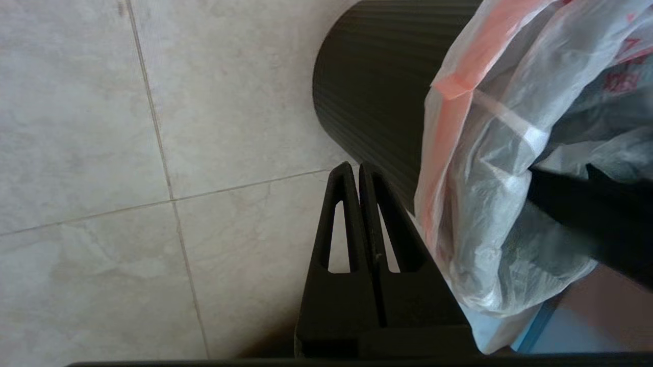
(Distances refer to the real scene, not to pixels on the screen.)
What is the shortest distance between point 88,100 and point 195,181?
4.96 inches

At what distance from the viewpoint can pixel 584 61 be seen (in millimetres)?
143

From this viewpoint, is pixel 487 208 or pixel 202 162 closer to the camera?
pixel 487 208

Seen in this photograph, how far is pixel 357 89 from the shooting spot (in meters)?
0.30

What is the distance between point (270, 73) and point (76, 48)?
169mm

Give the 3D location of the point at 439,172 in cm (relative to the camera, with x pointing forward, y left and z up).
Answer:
(18.8, -6.3, 0.8)

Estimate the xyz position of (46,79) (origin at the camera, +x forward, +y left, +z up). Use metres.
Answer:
(0.274, 0.232, 0.089)

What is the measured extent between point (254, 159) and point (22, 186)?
0.711 feet

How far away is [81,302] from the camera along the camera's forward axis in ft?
1.25

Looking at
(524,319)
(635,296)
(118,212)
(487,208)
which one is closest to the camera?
(487,208)

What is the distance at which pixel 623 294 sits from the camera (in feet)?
3.31

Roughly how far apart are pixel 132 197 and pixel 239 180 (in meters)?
0.11

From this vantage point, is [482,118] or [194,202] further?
[194,202]

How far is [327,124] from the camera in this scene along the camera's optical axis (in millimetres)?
390

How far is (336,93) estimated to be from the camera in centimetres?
33.5

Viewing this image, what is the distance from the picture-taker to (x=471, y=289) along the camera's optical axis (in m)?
0.21

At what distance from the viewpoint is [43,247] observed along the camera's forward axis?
1.098 ft

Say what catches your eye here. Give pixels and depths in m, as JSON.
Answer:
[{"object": "black ribbed bin", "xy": [368, 92], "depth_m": 0.283}]
